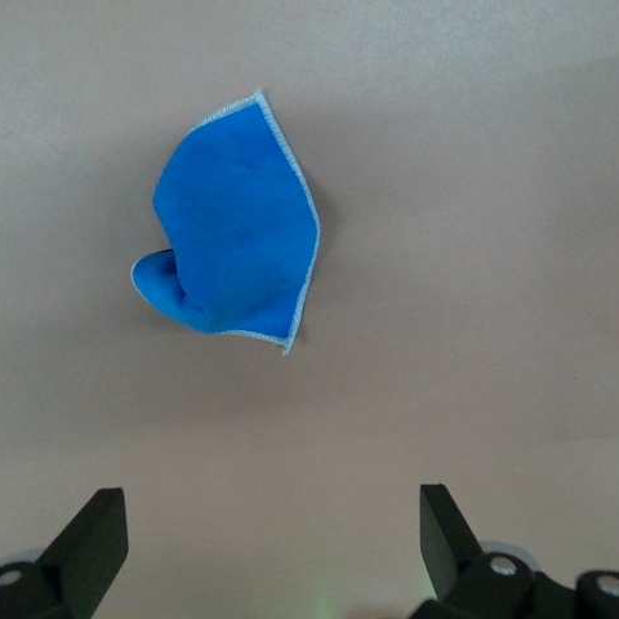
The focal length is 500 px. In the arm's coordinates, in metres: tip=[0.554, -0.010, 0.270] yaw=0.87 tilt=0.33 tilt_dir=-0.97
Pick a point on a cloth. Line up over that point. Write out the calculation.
Cloth: at (235, 209)
Where the gripper would land: (321, 245)
Error right in the picture ≈ -0.061 m
Error up in the picture ≈ 0.037 m
Picture right, in the arm's axes = (cos(yaw), sin(yaw)) = (cos(0.87), sin(0.87)) = (0.645, 0.764)
Picture up, in the arm's axes = (-sin(yaw), cos(yaw)) = (-0.764, 0.645)
Move = error right · picture right + error up · picture up = -0.061 · (0.645, 0.764) + 0.037 · (-0.764, 0.645) = (-0.068, -0.023) m
Target = tip + move = (0.554, -0.010) + (-0.068, -0.023) = (0.486, -0.033) m
Distance to move = √((-0.068)² + (-0.023)²) = 0.072 m
Lined up before moving (within 0.02 m)? 0.072 ≥ 0.02, so no
